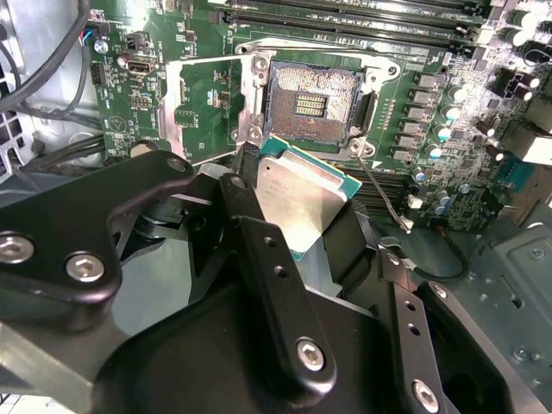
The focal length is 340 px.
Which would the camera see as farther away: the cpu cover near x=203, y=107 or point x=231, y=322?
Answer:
The cpu cover near x=203, y=107 is deeper.
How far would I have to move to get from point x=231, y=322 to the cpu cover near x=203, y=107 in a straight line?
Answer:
I'd say 186 millimeters.
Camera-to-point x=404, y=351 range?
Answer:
About 79 millimeters from the camera.
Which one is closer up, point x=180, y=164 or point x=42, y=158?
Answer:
The nearer one is point x=180, y=164.
